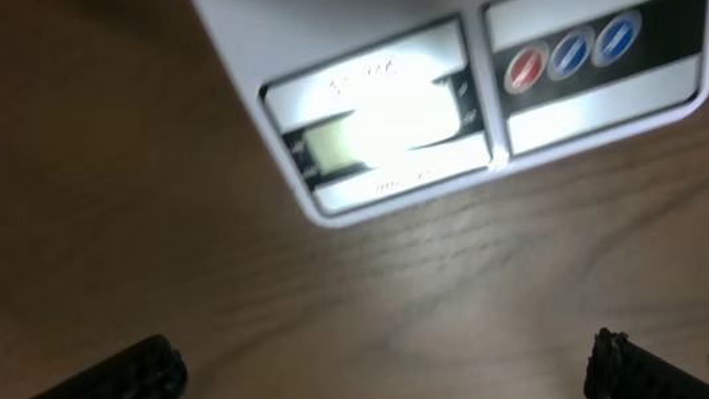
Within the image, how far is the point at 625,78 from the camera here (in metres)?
0.139

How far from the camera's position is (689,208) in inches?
7.04

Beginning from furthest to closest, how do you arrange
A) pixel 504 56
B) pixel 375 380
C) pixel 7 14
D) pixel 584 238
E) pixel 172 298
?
pixel 375 380
pixel 172 298
pixel 584 238
pixel 7 14
pixel 504 56

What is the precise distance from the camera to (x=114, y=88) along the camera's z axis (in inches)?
6.57

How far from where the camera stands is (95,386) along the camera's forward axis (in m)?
0.072

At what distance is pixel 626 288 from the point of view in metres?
0.199

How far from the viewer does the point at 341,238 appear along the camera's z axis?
19.2cm

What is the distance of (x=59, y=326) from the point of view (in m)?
0.221

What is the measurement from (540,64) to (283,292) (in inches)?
5.75

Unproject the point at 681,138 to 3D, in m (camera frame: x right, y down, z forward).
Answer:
(0.132, -0.025, 0.165)

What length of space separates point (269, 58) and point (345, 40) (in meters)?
0.024

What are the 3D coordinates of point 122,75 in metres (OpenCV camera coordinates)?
(-0.084, -0.045, 0.165)

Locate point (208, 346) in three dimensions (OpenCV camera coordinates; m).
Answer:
(-0.073, 0.075, 0.223)

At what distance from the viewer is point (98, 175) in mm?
183

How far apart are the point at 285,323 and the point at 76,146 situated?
0.385 ft

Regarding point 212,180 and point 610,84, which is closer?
point 610,84

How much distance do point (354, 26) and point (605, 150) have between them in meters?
0.113

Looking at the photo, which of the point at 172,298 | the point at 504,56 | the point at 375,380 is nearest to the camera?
the point at 504,56

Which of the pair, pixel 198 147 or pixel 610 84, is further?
pixel 198 147

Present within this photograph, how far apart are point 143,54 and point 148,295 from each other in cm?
11.1

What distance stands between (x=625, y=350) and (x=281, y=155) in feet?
0.387

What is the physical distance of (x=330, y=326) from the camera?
0.215 metres

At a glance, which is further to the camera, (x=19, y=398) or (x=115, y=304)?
(x=19, y=398)
